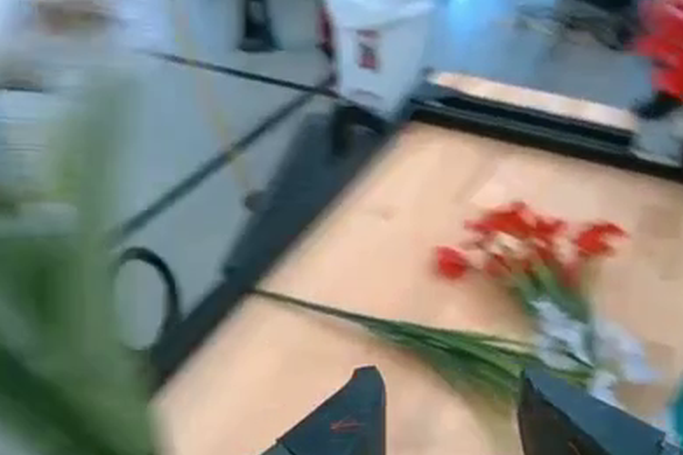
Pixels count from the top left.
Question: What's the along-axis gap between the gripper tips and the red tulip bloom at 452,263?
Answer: About 41.4 cm.

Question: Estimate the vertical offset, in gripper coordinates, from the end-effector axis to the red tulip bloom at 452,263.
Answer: Down 8.7 cm.

